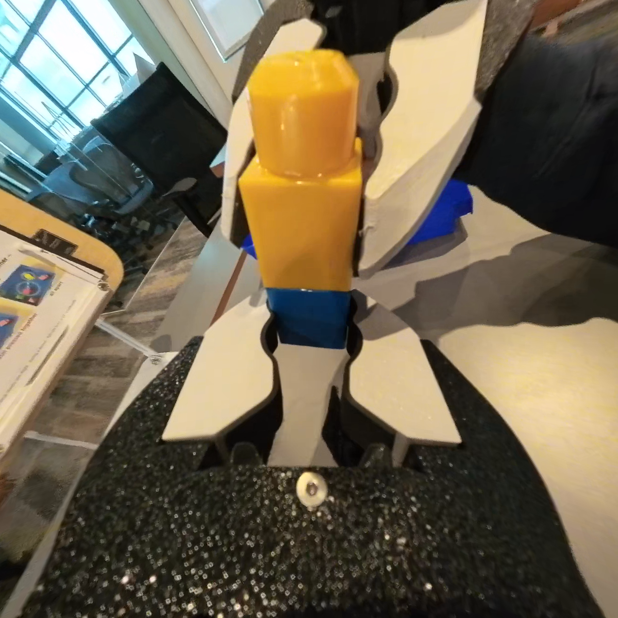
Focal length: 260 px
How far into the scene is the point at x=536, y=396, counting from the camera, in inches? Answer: 8.3
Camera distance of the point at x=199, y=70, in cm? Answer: 322.9
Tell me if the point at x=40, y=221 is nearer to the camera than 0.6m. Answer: yes
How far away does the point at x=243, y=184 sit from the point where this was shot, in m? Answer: 0.067
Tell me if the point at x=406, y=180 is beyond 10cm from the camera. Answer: no
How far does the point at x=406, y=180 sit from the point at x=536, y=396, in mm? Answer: 236
